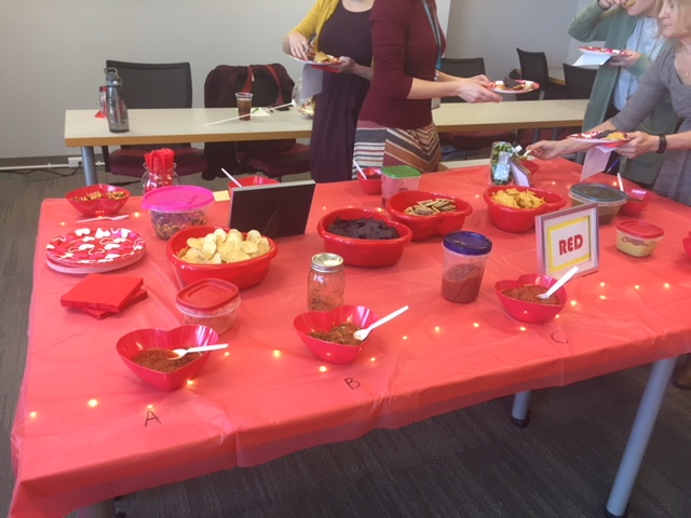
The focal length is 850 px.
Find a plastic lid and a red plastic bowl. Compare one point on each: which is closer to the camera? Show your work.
Plastic lid: at (177, 199), depth ~ 211.4 cm
Red plastic bowl: at (216, 271), depth ~ 183.8 cm
Comparison: 183.8 < 211.4
Closer to the camera: red plastic bowl
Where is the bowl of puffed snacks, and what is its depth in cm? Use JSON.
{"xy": [220, 255], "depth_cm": 188.5}
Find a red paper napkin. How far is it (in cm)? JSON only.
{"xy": [103, 292], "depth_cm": 180.8}
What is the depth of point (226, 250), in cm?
189.5
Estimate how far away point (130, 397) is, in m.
1.57
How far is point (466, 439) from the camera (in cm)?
257.3
